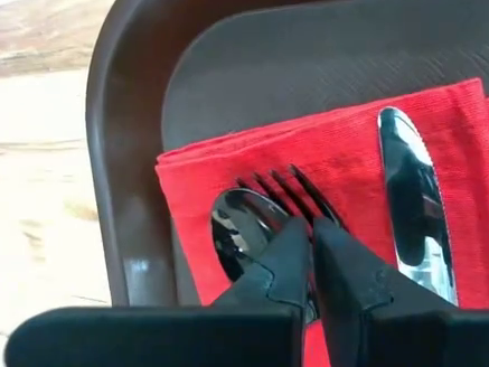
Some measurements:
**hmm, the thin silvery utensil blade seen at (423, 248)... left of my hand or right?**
right

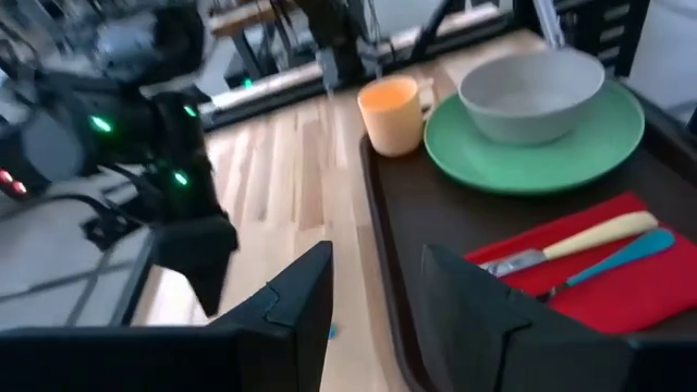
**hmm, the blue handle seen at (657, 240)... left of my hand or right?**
right

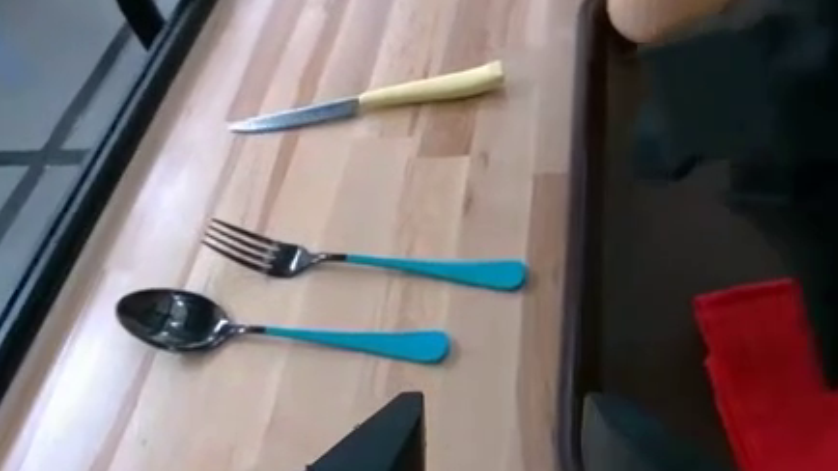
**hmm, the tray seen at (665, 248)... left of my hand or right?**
right

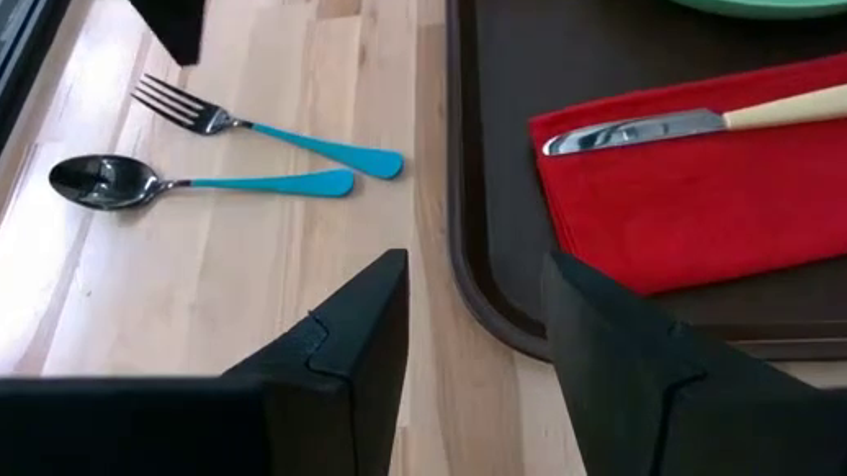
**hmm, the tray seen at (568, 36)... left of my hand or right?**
right

